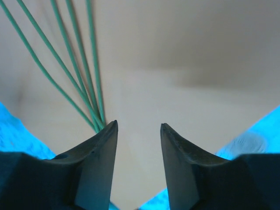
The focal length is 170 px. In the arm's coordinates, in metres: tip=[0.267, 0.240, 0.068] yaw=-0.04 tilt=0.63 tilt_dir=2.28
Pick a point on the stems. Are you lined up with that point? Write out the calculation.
Stems: at (95, 104)
Spot straight below the gripper: (161, 103)
Gap right in the picture ≈ -0.093 m
Gap up in the picture ≈ -0.018 m
Picture right, in the arm's axes = (cos(yaw), sin(yaw)) = (cos(-0.04), sin(-0.04)) = (0.999, -0.040)
Picture up, in the arm's axes = (-sin(yaw), cos(yaw)) = (0.040, 0.999)
Move = gap right × picture right + gap up × picture up = -0.093 × (0.999, -0.040) + (-0.018) × (0.040, 0.999) = (-0.094, -0.014) m
Goal = tip + move = (0.267, 0.240) + (-0.094, -0.014) = (0.173, 0.226) m
Distance to move = √((-0.094)² + (-0.014)²) = 0.095 m
Lined up (within 0.02 m)? 0.095 ≥ 0.02, so no
